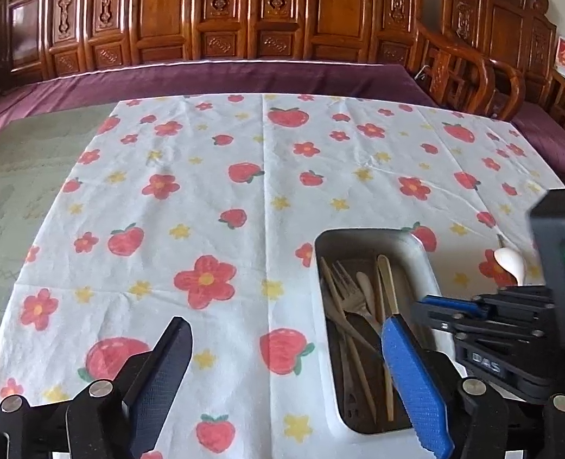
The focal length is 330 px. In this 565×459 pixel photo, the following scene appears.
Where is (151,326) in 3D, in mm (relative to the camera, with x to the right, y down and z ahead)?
(-135, 100, 316)

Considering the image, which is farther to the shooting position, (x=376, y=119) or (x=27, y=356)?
(x=376, y=119)

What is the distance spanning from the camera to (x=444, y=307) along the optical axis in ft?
0.758

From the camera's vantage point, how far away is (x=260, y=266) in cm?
37.9

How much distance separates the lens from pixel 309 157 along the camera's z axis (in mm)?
532

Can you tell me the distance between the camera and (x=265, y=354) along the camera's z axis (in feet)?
1.004

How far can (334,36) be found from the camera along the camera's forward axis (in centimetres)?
115.9

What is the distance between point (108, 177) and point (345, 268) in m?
0.386

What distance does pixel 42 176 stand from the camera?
481mm

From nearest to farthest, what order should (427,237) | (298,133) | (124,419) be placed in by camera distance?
(124,419) → (427,237) → (298,133)

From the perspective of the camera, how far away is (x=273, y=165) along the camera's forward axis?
50.7cm

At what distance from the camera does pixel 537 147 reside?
0.858 metres

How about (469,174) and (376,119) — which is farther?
(376,119)

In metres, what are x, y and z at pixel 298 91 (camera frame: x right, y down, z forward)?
(0.049, -0.423, 0.960)

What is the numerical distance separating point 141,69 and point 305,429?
1297mm

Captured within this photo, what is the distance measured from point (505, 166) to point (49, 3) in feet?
5.818

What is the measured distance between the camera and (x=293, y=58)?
120.4 cm

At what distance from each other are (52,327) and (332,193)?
405 millimetres

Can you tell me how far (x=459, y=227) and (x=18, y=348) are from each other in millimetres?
603

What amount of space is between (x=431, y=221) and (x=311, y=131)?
27.2 centimetres

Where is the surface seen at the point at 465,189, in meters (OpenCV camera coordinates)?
(0.313, -0.070, 0.507)

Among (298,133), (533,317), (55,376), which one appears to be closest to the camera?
(533,317)

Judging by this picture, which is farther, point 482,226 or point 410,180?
point 410,180
